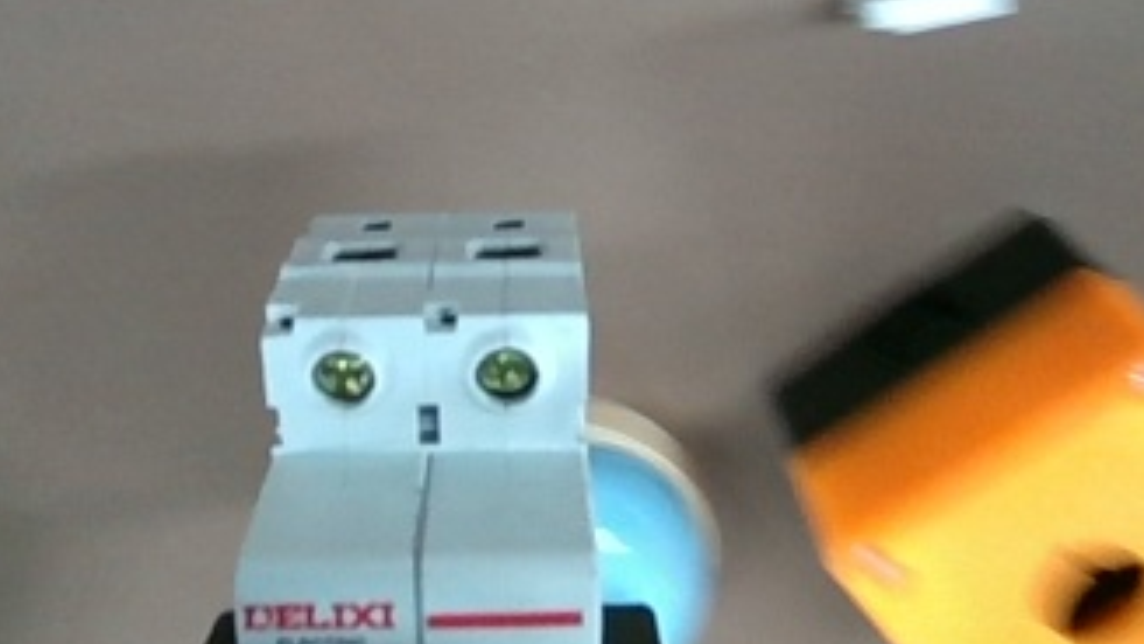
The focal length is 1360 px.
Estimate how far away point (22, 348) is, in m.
0.285
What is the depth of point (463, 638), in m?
0.130
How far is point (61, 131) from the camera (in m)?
0.268
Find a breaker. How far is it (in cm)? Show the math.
Location: (418, 589)
Edge pixels: (239, 600), (599, 600)
Apparent size = 599 - 239 = 360 px
Physical size ~ 3.5 cm
Distance from the camera = focal length * physical size / apparent size = 1360 * 3.5 / 360 = 13.2 cm
